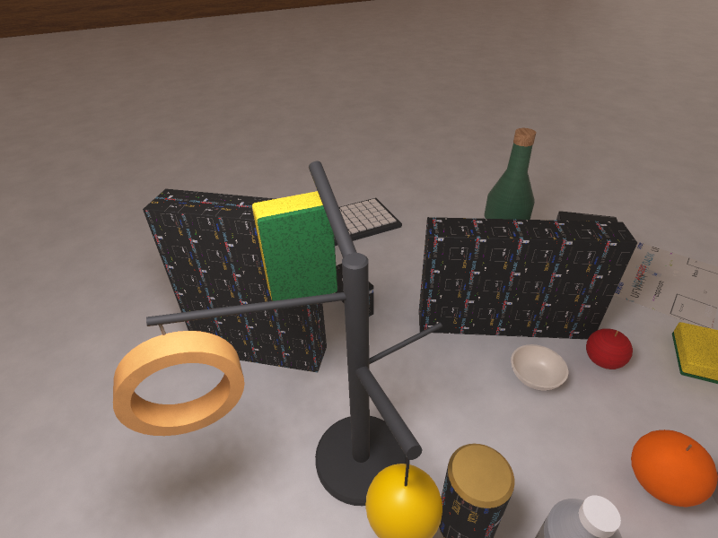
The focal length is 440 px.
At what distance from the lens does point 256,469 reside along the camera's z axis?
57.7 centimetres

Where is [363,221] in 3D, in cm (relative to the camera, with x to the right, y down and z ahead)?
(1.1, -10.7, 100.5)

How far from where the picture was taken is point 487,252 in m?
0.644

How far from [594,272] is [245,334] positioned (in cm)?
52.9

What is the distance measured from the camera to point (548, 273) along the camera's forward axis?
2.163 feet

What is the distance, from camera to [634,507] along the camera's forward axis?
1.746 feet

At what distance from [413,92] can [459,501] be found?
163.5 cm

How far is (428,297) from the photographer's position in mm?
707

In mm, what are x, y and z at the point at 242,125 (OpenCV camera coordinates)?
(-402, -499, 1533)

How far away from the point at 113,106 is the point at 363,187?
3.886 ft

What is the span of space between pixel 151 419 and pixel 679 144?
5.182 feet

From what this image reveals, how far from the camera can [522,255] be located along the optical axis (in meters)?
0.642

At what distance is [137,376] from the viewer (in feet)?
1.091

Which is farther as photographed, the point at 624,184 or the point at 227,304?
the point at 624,184

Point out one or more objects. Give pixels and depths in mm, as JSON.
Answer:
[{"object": "ball", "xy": [404, 503], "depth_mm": 389}, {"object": "can", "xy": [475, 492], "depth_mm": 430}, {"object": "box", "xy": [230, 274], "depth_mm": 600}]

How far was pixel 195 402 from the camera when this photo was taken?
402mm

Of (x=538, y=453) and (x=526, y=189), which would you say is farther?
(x=526, y=189)
